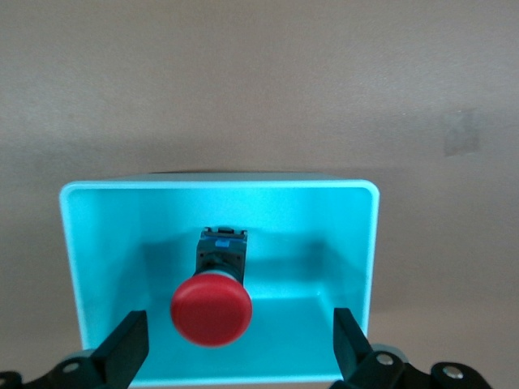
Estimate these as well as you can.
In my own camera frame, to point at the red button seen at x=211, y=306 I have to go up.
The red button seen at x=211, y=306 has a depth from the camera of 150 mm.
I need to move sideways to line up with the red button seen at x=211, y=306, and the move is 14 mm to the left.
